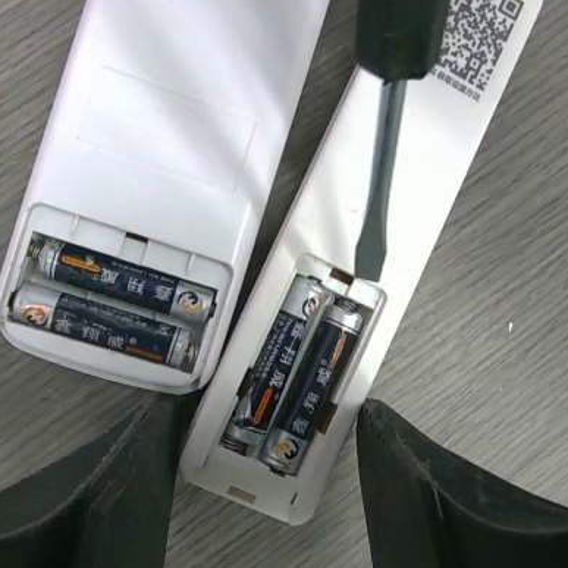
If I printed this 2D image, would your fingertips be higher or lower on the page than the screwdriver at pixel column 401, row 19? In the 2D image, the fingertips appear lower than the screwdriver at pixel column 401, row 19.
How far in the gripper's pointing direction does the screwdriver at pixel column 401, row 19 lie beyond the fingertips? 0.7 cm more.
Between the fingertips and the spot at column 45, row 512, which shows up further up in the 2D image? The fingertips are further up in the 2D image.
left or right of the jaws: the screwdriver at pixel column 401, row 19 My answer: right.
